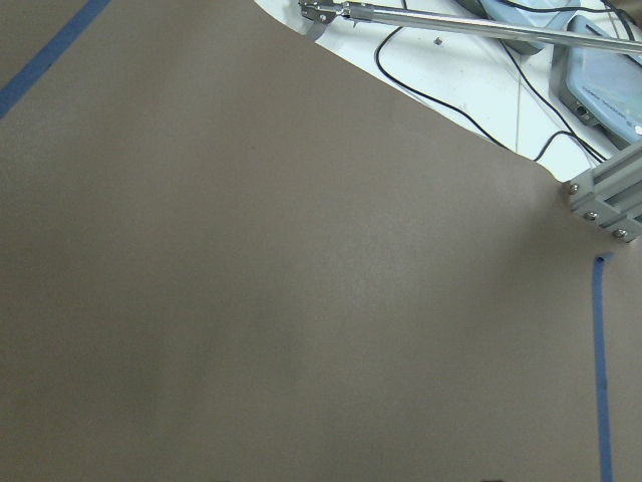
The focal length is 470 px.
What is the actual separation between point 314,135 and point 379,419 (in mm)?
179

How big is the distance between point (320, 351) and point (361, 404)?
34 mm

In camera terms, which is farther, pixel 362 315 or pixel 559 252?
pixel 559 252

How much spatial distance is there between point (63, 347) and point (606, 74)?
793 mm

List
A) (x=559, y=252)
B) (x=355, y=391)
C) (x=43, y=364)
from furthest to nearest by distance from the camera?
(x=559, y=252) > (x=355, y=391) > (x=43, y=364)

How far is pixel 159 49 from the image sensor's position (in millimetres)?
287

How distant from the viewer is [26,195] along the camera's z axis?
220 millimetres

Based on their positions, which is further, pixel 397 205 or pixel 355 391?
pixel 397 205

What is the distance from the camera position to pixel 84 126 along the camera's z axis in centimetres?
24.6

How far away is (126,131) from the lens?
255 millimetres

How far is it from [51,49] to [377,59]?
1.217ft

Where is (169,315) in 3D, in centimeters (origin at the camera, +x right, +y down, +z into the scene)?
(-7.2, 3.4, 22.2)

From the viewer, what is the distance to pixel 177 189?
9.92 inches

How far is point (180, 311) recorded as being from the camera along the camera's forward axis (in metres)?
0.225

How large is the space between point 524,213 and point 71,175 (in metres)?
0.308

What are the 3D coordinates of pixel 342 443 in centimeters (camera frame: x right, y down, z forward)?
(1.0, 9.8, 22.8)

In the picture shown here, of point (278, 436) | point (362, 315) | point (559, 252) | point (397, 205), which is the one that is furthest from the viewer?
point (559, 252)

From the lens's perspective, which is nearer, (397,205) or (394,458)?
(394,458)

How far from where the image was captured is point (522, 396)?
28.4 cm

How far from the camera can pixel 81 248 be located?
0.219m

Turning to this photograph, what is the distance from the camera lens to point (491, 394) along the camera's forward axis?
0.276 metres

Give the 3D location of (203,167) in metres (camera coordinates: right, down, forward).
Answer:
(-0.067, -0.043, 0.264)

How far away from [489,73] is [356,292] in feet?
1.582
